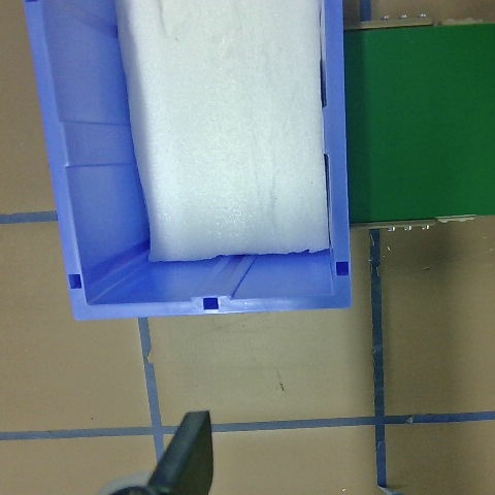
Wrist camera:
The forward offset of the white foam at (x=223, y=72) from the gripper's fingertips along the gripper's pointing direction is 27.0 cm.
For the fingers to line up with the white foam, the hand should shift 9.4 cm to the left.
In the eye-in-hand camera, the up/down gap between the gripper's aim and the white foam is 17.9 cm up.
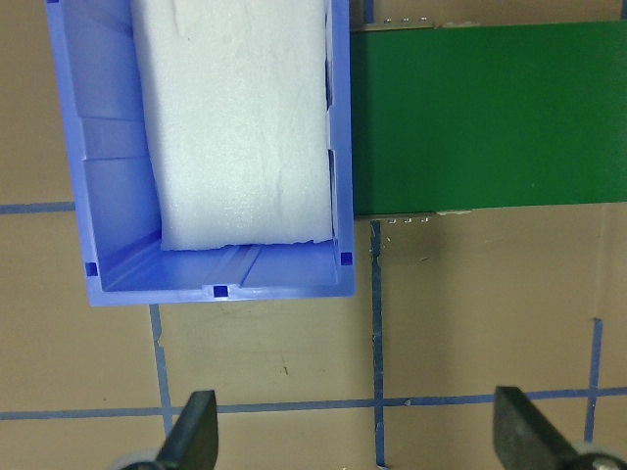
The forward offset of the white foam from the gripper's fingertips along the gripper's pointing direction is 27.0 cm.
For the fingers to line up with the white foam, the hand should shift 8.9 cm to the left.
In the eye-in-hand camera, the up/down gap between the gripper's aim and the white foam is 16.2 cm up.
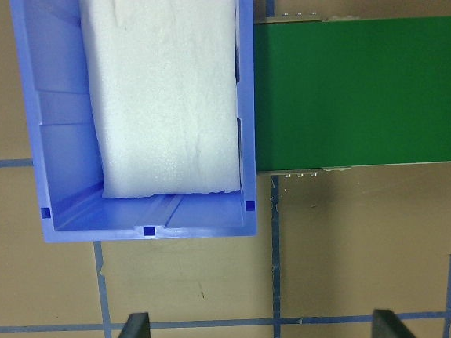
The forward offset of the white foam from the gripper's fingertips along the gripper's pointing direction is 26.8 cm.
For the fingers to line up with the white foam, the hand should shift 9.2 cm to the left.
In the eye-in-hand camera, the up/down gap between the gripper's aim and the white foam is 17.9 cm up.
